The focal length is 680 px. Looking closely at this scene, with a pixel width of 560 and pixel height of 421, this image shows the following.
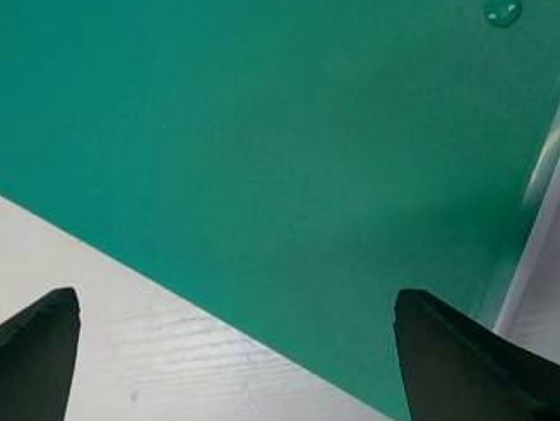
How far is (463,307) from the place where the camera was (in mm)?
180

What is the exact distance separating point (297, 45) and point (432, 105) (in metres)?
0.043

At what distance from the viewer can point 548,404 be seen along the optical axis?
8.4 cm

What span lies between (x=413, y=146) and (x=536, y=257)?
0.135 ft

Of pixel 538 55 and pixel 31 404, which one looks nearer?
pixel 31 404

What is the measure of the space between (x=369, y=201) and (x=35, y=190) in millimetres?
142

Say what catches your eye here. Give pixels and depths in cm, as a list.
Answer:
- small round stud [504,7]: 16.0 cm

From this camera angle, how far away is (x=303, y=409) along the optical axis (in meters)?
0.226

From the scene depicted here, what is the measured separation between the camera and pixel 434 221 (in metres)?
0.179

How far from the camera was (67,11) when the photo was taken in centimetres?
23.3

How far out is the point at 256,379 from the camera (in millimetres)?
233

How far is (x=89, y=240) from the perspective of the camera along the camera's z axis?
25.2 centimetres

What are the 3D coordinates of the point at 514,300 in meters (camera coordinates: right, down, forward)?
(0.059, 0.023, 0.173)

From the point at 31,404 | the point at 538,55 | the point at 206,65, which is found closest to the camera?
the point at 31,404

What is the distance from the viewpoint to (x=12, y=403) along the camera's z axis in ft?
0.341

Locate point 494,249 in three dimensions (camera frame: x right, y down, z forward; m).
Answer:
(0.054, 0.010, 0.173)

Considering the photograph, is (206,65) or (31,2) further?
(31,2)

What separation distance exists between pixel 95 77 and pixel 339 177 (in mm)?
99
